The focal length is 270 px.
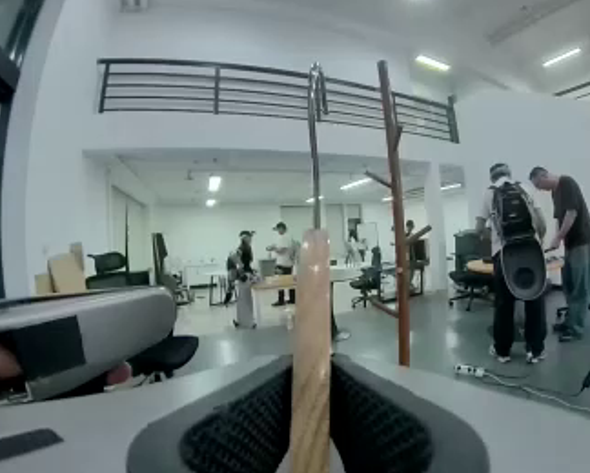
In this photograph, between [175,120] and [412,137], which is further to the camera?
[412,137]

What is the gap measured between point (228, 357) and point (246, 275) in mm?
1818

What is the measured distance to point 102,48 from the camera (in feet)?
10.448

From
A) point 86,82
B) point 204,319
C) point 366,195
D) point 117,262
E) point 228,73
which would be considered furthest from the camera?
point 366,195

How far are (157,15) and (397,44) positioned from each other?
15.268 ft

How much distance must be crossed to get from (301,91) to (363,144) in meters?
1.348

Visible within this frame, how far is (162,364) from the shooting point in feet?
5.700

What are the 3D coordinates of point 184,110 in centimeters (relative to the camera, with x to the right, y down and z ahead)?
(-157.5, -176.3, 354.1)

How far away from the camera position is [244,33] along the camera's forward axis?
3.932 meters

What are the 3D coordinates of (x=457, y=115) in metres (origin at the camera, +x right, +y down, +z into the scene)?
(3.524, -2.605, 5.070)

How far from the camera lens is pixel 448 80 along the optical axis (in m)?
5.273

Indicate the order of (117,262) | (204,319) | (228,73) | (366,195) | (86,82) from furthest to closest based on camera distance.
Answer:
(366,195) → (204,319) → (228,73) → (86,82) → (117,262)

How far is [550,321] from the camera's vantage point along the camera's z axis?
2507 mm

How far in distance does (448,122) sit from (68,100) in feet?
21.506

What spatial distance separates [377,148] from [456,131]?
2.265m

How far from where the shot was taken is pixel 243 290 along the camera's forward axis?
448.5 cm

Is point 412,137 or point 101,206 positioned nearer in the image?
point 101,206

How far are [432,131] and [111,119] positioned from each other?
5.600m

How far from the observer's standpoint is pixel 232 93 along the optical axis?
3762 millimetres

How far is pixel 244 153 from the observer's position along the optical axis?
4.020 meters

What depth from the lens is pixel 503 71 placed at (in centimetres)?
482.2

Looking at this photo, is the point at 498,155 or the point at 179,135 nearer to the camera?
the point at 179,135

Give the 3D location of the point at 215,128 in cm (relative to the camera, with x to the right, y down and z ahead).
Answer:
(-111.5, -149.3, 360.5)
